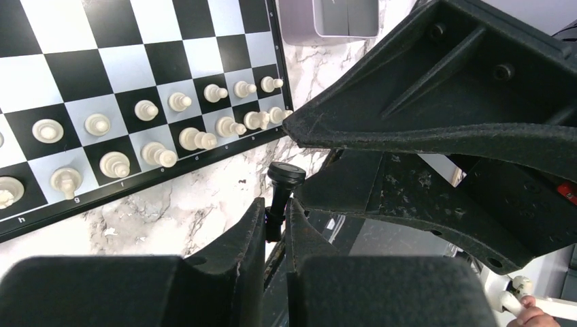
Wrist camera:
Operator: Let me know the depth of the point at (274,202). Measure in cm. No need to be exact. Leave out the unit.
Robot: 14
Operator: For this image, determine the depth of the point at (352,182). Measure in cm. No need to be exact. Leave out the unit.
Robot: 17
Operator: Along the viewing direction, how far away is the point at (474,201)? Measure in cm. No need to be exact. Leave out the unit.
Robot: 16
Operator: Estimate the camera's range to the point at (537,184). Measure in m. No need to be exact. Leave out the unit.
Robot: 0.13
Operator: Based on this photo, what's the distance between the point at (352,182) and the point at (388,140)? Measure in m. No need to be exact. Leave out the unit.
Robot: 0.07
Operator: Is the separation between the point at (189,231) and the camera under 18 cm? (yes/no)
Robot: no
